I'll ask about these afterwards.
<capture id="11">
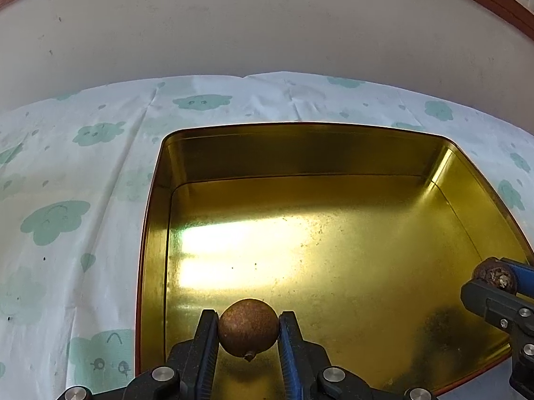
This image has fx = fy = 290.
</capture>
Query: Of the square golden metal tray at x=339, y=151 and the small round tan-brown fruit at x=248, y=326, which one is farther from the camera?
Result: the square golden metal tray
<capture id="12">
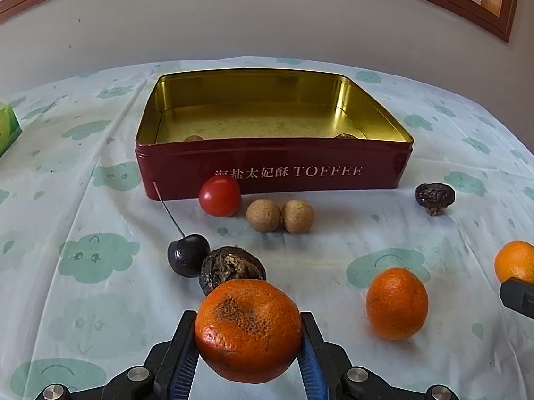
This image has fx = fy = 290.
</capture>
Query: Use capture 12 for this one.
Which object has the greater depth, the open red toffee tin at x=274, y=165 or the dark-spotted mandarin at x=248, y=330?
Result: the open red toffee tin
